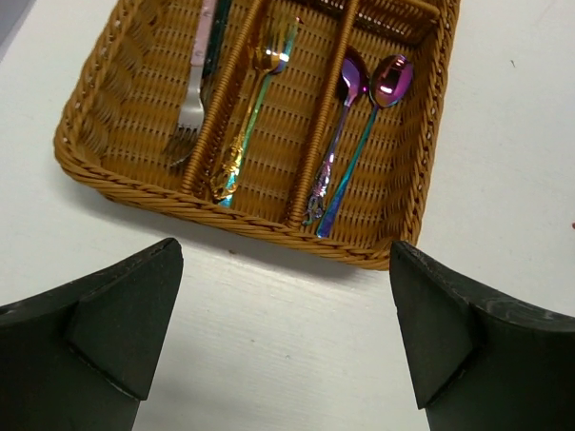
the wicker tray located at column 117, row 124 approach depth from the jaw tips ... 18.5 cm
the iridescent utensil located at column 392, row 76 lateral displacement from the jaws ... right 9.9 cm
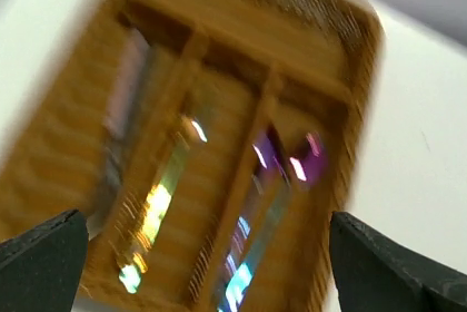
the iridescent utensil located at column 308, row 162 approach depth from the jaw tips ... 21.1 cm
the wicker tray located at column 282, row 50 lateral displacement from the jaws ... right 7.2 cm
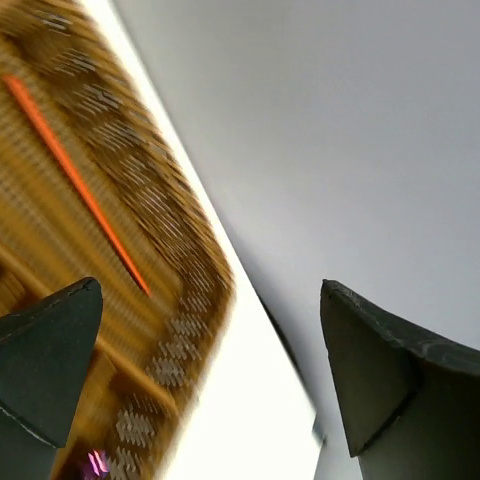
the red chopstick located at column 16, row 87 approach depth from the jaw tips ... 14.1 cm
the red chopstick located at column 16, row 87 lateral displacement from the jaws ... left 12.2 cm
